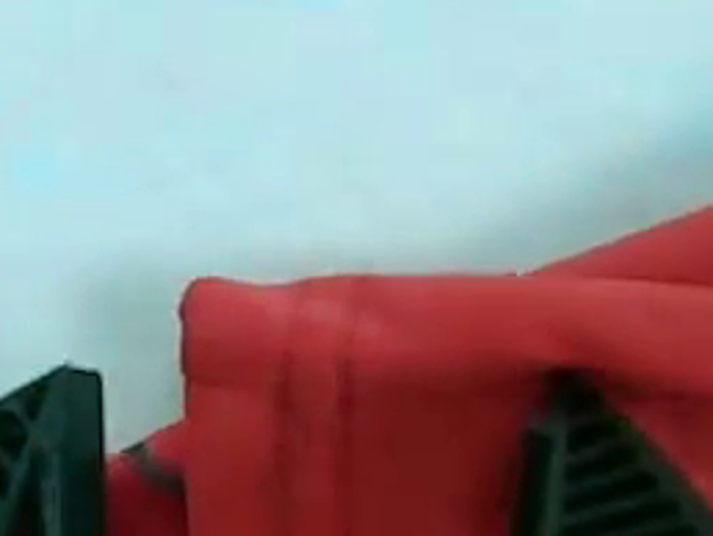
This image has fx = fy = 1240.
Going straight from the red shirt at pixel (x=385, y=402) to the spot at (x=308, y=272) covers 2.6 cm.
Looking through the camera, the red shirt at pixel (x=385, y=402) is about 13.5 cm away.
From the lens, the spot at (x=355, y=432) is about 13.6 cm away.
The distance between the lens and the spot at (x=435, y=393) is 13.5 cm.
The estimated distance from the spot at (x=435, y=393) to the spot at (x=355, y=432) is 1.0 cm.
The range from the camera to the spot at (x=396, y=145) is 15.3 cm.
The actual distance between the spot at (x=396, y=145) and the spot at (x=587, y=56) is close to 2.4 cm.
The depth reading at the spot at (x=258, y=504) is 13.8 cm.
